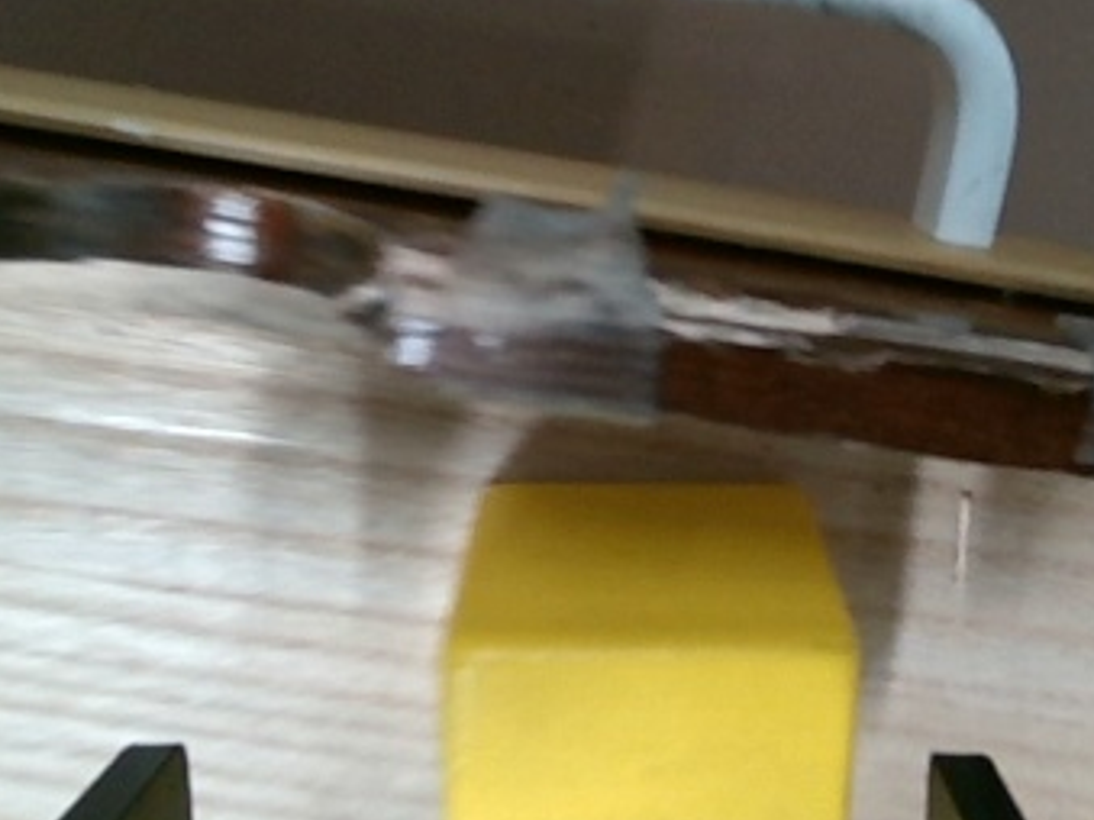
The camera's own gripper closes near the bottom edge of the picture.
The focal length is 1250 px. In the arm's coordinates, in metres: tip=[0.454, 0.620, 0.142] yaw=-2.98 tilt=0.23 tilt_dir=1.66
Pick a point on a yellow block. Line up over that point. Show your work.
Yellow block: at (647, 734)
Where the gripper would land: (571, 785)
Offset right in the picture ≈ 0.011 m
Offset up in the picture ≈ 0.016 m
Picture right, in the arm's axes = (cos(yaw), sin(yaw)) = (cos(-2.98), sin(-2.98)) = (-0.987, -0.161)
Picture up, in the arm's axes = (-sin(yaw), cos(yaw)) = (0.161, -0.987)
Move = offset right × picture right + offset up × picture up = 0.011 × (-0.987, -0.161) + 0.016 × (0.161, -0.987) = (-0.008, -0.018) m
Goal = tip + move = (0.454, 0.620) + (-0.008, -0.018) = (0.446, 0.602) m
Length of the move = √((-0.008)² + (-0.018)²) = 0.01970 m
Lined up to begin with (within 0.02 m)? 0.01970 < 0.02, so yes
